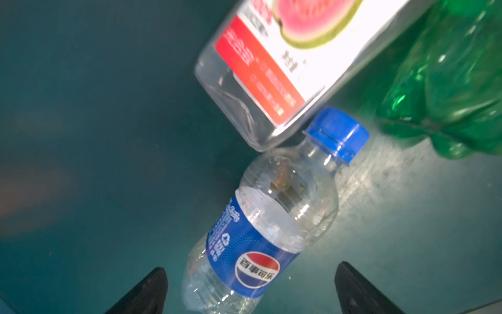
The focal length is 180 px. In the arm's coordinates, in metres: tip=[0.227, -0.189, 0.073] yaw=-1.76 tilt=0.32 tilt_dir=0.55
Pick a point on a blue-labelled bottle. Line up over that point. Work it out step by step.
Blue-labelled bottle: at (279, 214)
Going straight down, the gripper lands at: (250, 257)
Gap right in the picture ≈ 0.016 m
Gap up in the picture ≈ 0.023 m
Picture right, in the arm's axes = (cos(yaw), sin(yaw)) = (cos(-1.76), sin(-1.76)) = (-0.188, -0.982)
Picture up, in the arm's axes = (-sin(yaw), cos(yaw)) = (0.982, -0.188)
Move = gap right × picture right + gap up × picture up = 0.016 × (-0.188, -0.982) + 0.023 × (0.982, -0.188) = (0.020, -0.020) m
Goal = tip + move = (0.227, -0.189) + (0.020, -0.020) = (0.247, -0.209) m
Length of the move = √(0.020² + (-0.020)²) = 0.028 m
Already lined up (within 0.02 m)? 0.028 ≥ 0.02, so no
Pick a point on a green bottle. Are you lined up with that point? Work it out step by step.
Green bottle: at (441, 102)
Going straight down, the gripper lands at: (250, 257)
Gap right in the picture ≈ 0.091 m
Gap up in the picture ≈ 0.078 m
Picture right, in the arm's axes = (cos(yaw), sin(yaw)) = (cos(-1.76), sin(-1.76)) = (-0.188, -0.982)
Picture up, in the arm's axes = (-sin(yaw), cos(yaw)) = (0.982, -0.188)
Move = gap right × picture right + gap up × picture up = 0.091 × (-0.188, -0.982) + 0.078 × (0.982, -0.188) = (0.059, -0.104) m
Goal = tip + move = (0.227, -0.189) + (0.059, -0.104) = (0.286, -0.293) m
Length of the move = √(0.059² + (-0.104)²) = 0.120 m
Lined up (within 0.02 m)? 0.120 ≥ 0.02, so no
